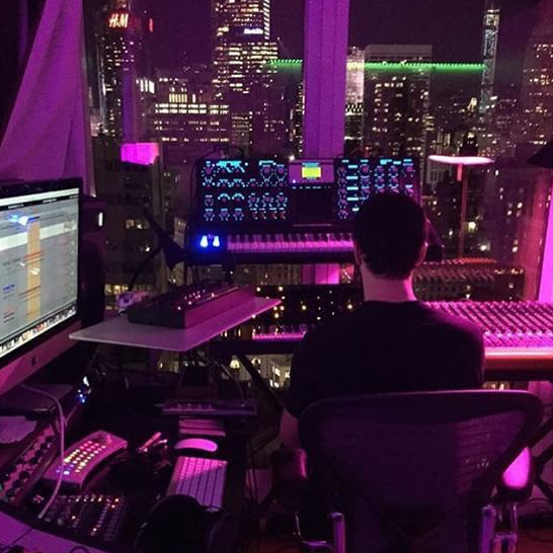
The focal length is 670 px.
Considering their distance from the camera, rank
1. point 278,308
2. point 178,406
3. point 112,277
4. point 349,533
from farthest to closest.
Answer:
point 112,277 → point 278,308 → point 178,406 → point 349,533

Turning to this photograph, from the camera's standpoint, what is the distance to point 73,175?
2496mm

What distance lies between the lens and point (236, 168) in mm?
2488

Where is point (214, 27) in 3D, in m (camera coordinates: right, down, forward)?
(-0.27, -1.07, 2.89)

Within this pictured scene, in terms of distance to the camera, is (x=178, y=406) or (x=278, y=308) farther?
(x=278, y=308)

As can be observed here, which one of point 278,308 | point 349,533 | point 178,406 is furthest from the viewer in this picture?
point 278,308

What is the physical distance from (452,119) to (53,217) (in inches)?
77.4

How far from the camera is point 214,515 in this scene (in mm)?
1298

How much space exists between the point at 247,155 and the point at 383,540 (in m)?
1.52

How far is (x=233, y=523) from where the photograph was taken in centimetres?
128

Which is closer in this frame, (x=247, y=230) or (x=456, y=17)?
(x=247, y=230)

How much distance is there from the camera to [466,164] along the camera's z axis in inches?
113

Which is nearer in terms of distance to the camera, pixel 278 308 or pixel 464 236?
pixel 278 308

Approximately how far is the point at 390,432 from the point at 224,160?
4.62ft

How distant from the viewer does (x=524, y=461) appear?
1764mm

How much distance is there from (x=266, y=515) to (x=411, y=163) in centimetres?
161

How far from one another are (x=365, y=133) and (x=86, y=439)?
186 cm

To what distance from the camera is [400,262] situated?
158 centimetres

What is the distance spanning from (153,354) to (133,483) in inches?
38.9

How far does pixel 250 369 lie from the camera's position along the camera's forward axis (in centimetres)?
261

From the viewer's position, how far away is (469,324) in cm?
157

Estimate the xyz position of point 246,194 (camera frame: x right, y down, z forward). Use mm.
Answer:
(-111, -302, 2480)

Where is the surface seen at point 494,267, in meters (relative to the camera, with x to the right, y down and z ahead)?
(1.01, -0.04, 3.12)
